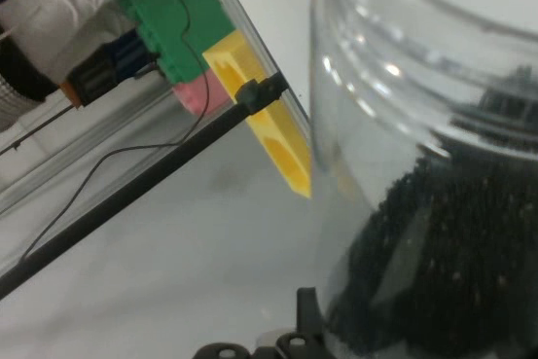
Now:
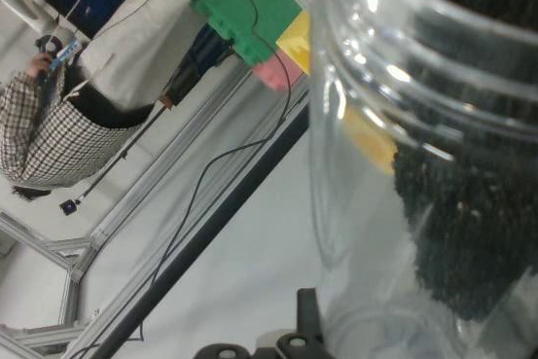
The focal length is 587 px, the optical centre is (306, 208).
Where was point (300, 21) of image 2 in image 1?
[231, 39]
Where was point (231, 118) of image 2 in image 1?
[140, 132]
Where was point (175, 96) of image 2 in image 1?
[85, 97]
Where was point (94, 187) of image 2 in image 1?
out of view
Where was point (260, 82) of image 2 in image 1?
[178, 103]
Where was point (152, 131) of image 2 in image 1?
[52, 128]
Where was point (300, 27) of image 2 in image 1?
[229, 44]
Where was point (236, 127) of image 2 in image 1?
[144, 142]
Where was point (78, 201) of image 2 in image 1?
out of view
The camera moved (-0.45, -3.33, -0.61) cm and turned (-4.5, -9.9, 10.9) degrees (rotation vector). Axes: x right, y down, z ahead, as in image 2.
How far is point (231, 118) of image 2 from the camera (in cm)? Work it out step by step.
Same point in image 1: (140, 132)
Lens distortion: small
Without the rotation = (140, 132) rotated by (4.5, 9.9, -10.9) degrees = (228, 111)
Disparity in y = 111 - 118 = -7 px, too small to triangulate
Depth ≈ 272.1 cm
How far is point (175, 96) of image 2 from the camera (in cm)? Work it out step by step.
Same point in image 1: (85, 97)
Lens distortion: small
Without the rotation = (85, 97) rotated by (4.5, 9.9, -10.9) degrees = (172, 89)
Disparity in y = 89 - 96 = -7 px, too small to triangulate
Depth ≈ 254.3 cm
